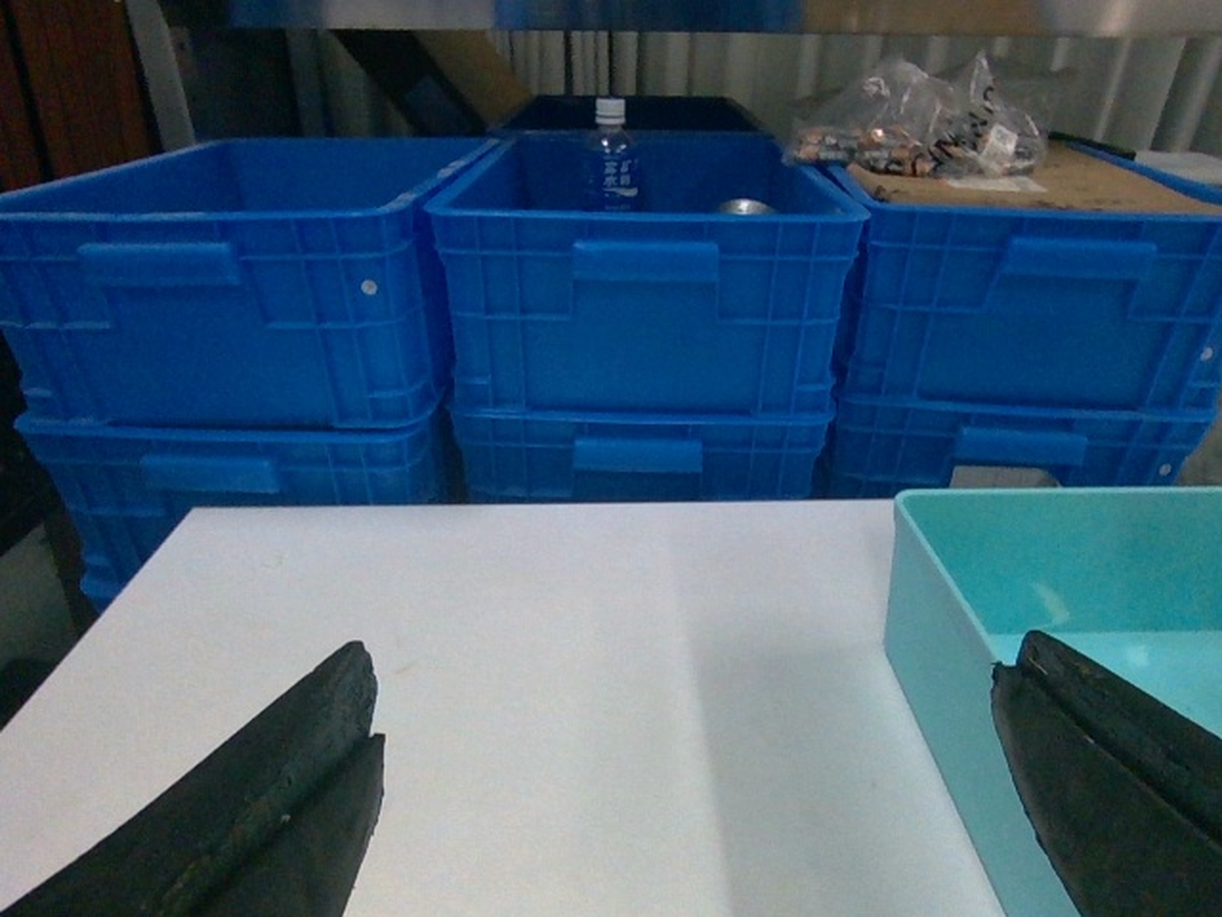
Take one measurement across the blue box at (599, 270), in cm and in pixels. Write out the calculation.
Real size ≈ 28.7 cm
Edges: (448, 267), (843, 277)
Apparent size = √((843 - 448)² + (277 - 267)²) = 395 px
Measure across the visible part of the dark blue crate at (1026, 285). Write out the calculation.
Real size ≈ 15.7 cm
Edges: (1019, 403), (1031, 210)
Apparent size = √((1031 - 1019)² + (403 - 210)²) = 193 px
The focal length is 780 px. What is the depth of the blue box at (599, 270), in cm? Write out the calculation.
Distance = focal length × real size / apparent size = 780 × 28.7 / 395 = 56.7 cm
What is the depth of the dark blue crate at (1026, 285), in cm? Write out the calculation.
Distance = focal length × real size / apparent size = 780 × 15.7 / 193 = 63.5 cm
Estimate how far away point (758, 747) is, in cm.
39.8
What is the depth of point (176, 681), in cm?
44.1
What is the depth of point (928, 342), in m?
0.62
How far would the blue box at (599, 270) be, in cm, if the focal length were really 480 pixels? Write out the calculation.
Distance = focal length × real size / apparent size = 480 × 28.7 / 395 = 34.9 cm
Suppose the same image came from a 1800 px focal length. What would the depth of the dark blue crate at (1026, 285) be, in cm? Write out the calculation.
Distance = focal length × real size / apparent size = 1800 × 15.7 / 193 = 146.4 cm
